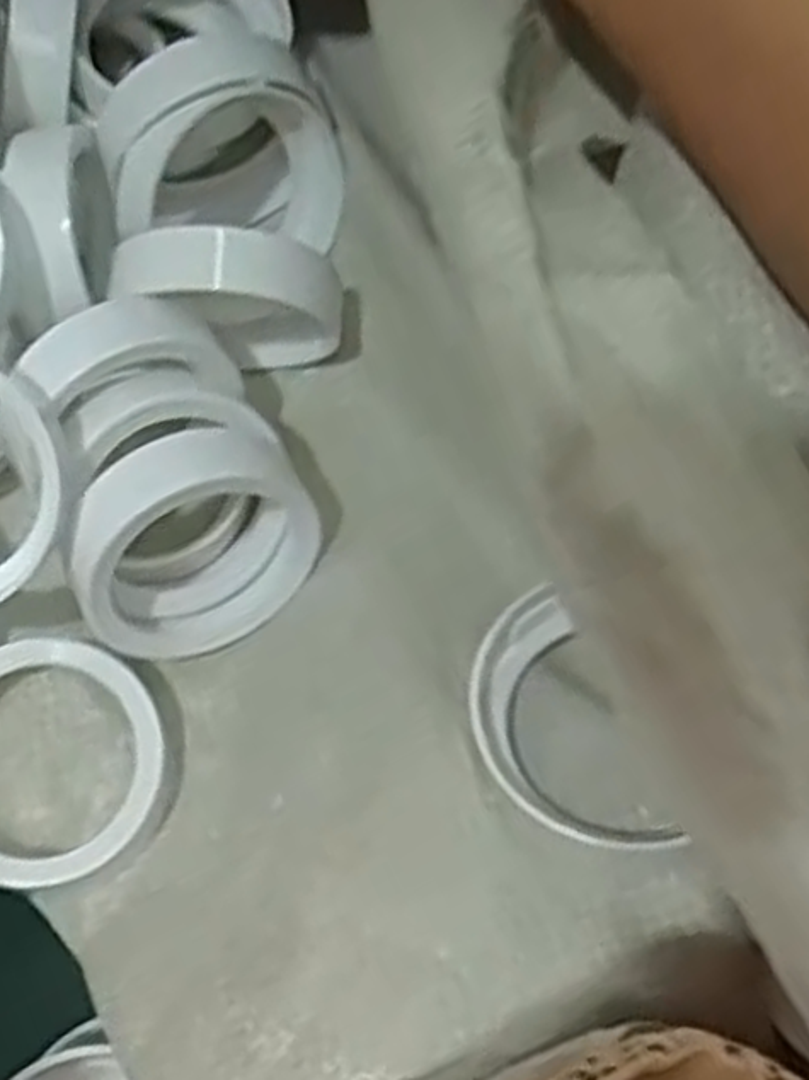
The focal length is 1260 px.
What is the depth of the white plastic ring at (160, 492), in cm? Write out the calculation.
Edges: (71, 543), (321, 543)
Physical size: about 5.4 cm
Apparent size = 321 - 71 = 250 px
Depth = focal length * physical size / apparent size = 1260 * 5.4 / 250 = 27.2 cm
